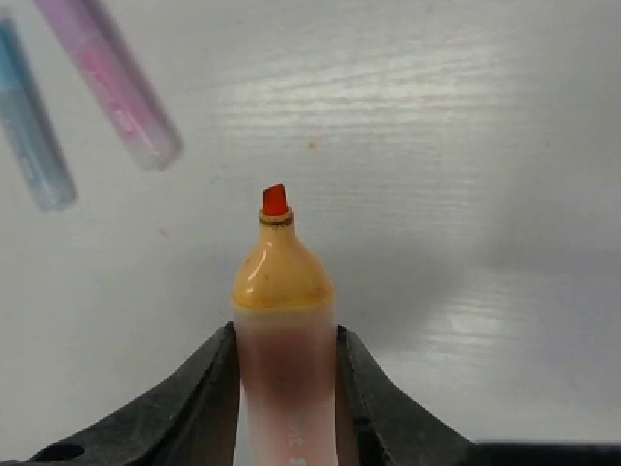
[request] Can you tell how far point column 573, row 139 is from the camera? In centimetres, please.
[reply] about 23.4 centimetres
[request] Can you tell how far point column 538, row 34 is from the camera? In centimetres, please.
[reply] about 23.3 centimetres
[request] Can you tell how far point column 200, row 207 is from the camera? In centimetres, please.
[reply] about 32.3 centimetres
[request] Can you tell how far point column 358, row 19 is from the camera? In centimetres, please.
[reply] about 26.4 centimetres
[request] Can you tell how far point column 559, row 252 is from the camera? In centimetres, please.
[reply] about 24.3 centimetres
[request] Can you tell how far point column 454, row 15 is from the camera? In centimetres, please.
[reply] about 24.5 centimetres
